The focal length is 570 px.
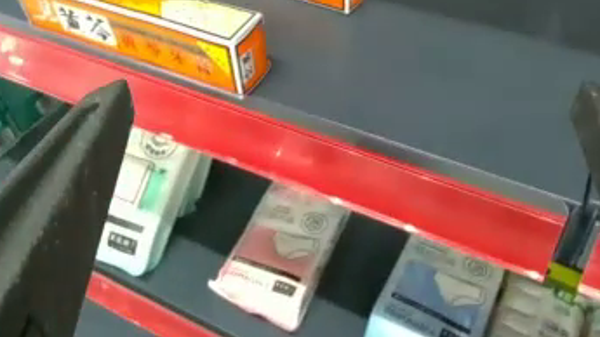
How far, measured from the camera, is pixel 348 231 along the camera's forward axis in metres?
0.782

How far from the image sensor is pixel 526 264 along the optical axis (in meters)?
0.309

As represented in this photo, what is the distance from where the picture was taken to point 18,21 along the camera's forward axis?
43.4 cm

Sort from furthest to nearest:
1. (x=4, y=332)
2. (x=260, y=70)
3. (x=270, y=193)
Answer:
1. (x=270, y=193)
2. (x=260, y=70)
3. (x=4, y=332)

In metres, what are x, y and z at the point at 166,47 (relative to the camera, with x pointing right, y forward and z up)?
(-0.086, 0.361, 0.077)

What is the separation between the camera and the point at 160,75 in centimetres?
38.2

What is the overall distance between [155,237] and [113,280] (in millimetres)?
73

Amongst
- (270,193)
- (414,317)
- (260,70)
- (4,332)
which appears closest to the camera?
(4,332)

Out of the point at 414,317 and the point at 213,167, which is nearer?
the point at 414,317

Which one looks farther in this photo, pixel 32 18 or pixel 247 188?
pixel 247 188

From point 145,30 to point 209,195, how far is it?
1.622 feet

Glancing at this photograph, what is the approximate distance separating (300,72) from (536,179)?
0.161 m

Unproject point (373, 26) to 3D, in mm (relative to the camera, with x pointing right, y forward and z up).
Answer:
(53, 410, 103)

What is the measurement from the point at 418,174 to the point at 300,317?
1.371ft

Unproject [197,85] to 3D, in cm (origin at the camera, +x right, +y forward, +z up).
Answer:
(-6.7, 36.9, 5.4)

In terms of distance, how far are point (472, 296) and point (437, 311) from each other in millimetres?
51

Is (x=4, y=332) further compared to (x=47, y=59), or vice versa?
(x=47, y=59)

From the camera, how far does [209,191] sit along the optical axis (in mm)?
841

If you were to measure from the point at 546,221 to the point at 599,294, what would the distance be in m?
0.046

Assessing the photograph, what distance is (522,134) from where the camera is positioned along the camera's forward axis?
32.9 centimetres

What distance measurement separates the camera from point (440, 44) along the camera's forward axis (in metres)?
0.393

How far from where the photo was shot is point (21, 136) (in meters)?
0.906

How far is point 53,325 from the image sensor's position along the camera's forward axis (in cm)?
9.2
